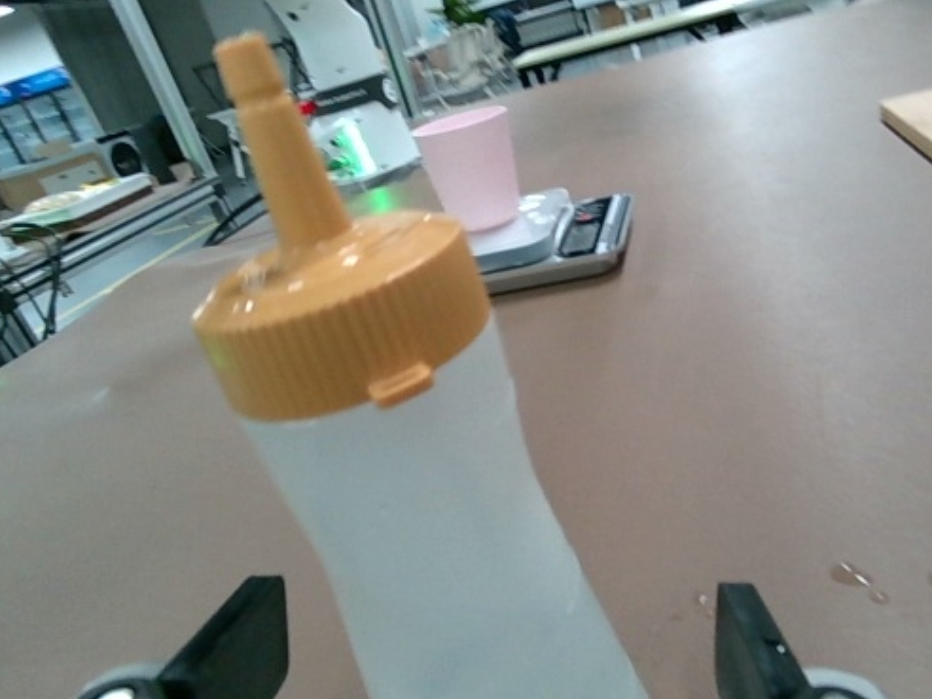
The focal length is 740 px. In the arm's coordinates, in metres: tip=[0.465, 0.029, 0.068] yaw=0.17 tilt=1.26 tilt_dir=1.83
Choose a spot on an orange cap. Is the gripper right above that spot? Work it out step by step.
Orange cap: at (343, 317)
Spot straight below the gripper: (507, 595)
Offset right in the picture ≈ -0.001 m
Offset up in the picture ≈ -0.020 m, ignoring height (the point only appears above the landing spot because of the viewpoint)
Picture right, in the arm's axes = (cos(yaw), sin(yaw)) = (cos(0.17), sin(0.17)) = (0.986, 0.169)
Picture up, in the arm's axes = (-sin(yaw), cos(yaw)) = (-0.169, 0.986)
Move = offset right × picture right + offset up × picture up = -0.001 × (0.986, 0.169) + (-0.020) × (-0.169, 0.986) = (0.002, -0.020) m
Goal = tip + move = (0.465, 0.029) + (0.002, -0.020) = (0.467, 0.009) m
Distance to move = √(0.002² + (-0.020)²) = 0.02010 m
Lined up (within 0.02 m)? 0.02010 ≥ 0.02, so no
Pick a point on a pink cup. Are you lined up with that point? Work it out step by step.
Pink cup: at (468, 144)
Spot straight below the gripper: (507, 595)
Offset right in the picture ≈ -0.041 m
Offset up in the picture ≈ 0.428 m
Picture right, in the arm's axes = (cos(yaw), sin(yaw)) = (cos(0.17), sin(0.17)) = (0.986, 0.169)
Picture up, in the arm's axes = (-sin(yaw), cos(yaw)) = (-0.169, 0.986)
Move = offset right × picture right + offset up × picture up = -0.041 × (0.986, 0.169) + 0.428 × (-0.169, 0.986) = (-0.113, 0.415) m
Goal = tip + move = (0.465, 0.029) + (-0.113, 0.415) = (0.352, 0.444) m
Distance to move = √((-0.113)² + 0.415²) = 0.430 m
Lined up (within 0.02 m)? 0.430 ≥ 0.02, so no
